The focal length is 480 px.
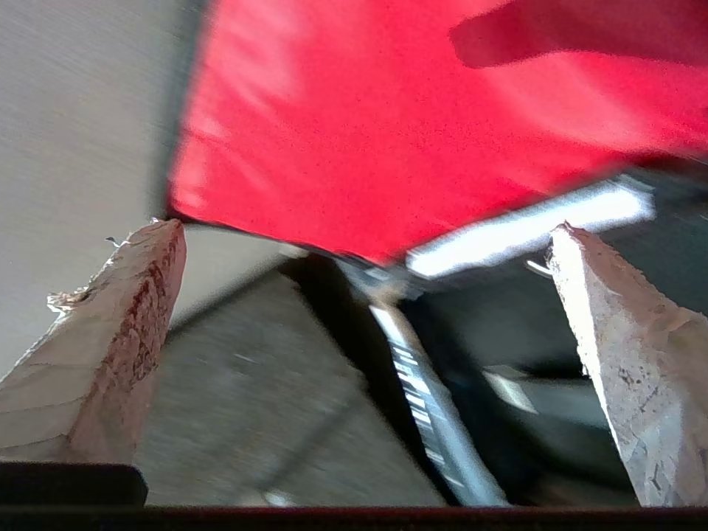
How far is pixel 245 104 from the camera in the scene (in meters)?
0.235

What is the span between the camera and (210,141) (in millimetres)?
279

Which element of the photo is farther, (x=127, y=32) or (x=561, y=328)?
(x=561, y=328)

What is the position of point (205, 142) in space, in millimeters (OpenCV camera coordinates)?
(-89, -73, 281)

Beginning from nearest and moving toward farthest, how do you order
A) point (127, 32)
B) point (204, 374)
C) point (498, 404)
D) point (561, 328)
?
point (127, 32), point (561, 328), point (498, 404), point (204, 374)

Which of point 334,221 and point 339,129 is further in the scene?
point 334,221

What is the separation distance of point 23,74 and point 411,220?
0.209 metres

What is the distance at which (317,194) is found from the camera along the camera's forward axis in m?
0.307

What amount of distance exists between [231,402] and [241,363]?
58 millimetres

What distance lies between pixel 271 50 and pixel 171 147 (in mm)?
134

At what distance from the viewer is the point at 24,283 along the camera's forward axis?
0.328 metres

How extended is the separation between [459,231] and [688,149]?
0.129 m

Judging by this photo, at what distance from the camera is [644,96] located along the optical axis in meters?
0.153

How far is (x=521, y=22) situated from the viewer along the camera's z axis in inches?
5.84

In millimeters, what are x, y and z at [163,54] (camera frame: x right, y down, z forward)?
(-90, -100, 221)

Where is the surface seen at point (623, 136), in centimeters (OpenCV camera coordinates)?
(9.3, -4.5, 17.0)

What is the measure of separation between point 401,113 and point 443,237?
102 millimetres

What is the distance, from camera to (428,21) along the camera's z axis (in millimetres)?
161

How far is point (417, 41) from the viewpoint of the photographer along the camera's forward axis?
0.560ft

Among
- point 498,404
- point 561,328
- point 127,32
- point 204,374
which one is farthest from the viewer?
point 204,374

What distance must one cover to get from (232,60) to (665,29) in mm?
158

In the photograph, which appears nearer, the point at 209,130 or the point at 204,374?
the point at 209,130

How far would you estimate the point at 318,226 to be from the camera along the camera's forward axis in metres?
0.354
